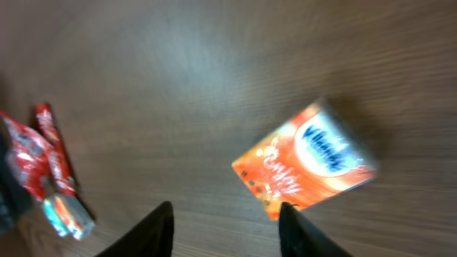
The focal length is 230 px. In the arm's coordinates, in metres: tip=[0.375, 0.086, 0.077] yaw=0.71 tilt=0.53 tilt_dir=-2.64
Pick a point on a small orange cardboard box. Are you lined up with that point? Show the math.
Small orange cardboard box: pixel (307, 160)
Spot straight below the gripper: (274, 157)
Gap right in the image ≈ 0.019 m
Gap up in the image ≈ 0.002 m
Image right, in the arm's axes = (cos(yaw), sin(yaw)) = (cos(0.71), sin(0.71)) = (0.758, 0.652)
Image up, in the arm's axes = (-sin(yaw), cos(yaw)) = (-0.652, 0.758)
Move = gap right × image right + gap up × image up = 0.019 × (0.758, 0.652) + 0.002 × (-0.652, 0.758) = (0.013, 0.014) m
New position = tip + move = (0.375, 0.086) + (0.013, 0.014) = (0.388, 0.100) m
Distance to move = √(0.013² + 0.014²) = 0.019 m
Lined up (within 0.02 m)? 0.019 < 0.02, so yes
